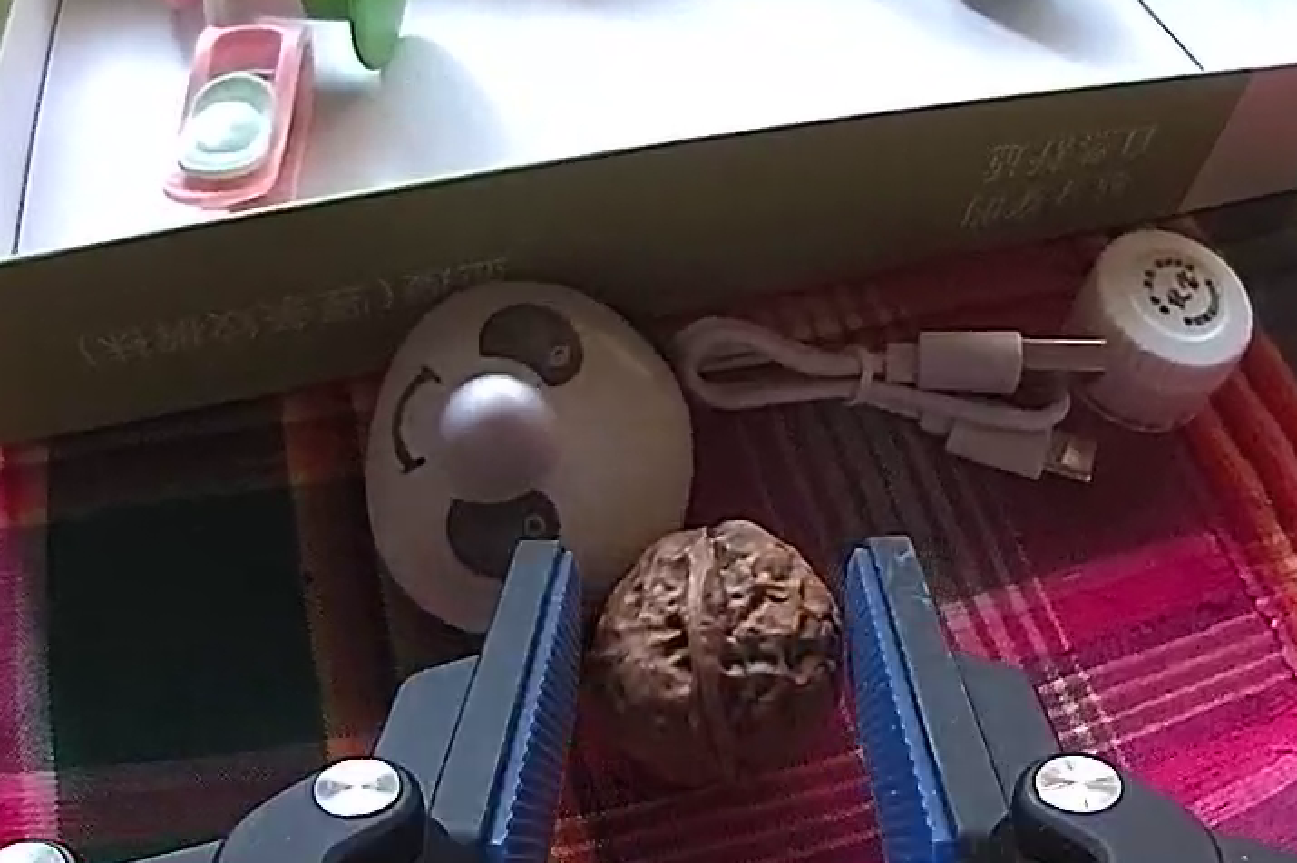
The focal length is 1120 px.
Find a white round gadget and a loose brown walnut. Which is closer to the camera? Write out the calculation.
White round gadget: at (519, 452), depth: about 12.7 cm
Loose brown walnut: at (715, 648), depth: about 10.5 cm
Compare the depths: 10.5 < 12.7
Answer: loose brown walnut
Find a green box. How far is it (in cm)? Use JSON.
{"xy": [528, 252], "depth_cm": 14.5}
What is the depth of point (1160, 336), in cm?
15.2
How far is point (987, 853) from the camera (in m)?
0.07
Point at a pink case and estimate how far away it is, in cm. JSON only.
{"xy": [240, 127], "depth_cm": 15.3}
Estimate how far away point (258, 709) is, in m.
0.12
